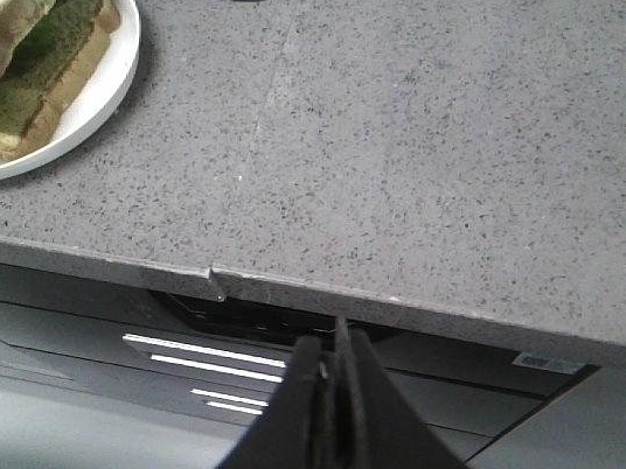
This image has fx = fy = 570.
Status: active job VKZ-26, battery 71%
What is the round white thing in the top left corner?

a plate

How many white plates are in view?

one

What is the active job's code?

The active job's code is VKZ-26.

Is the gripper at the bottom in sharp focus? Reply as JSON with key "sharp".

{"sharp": false}

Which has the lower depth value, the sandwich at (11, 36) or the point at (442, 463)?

the point at (442, 463)

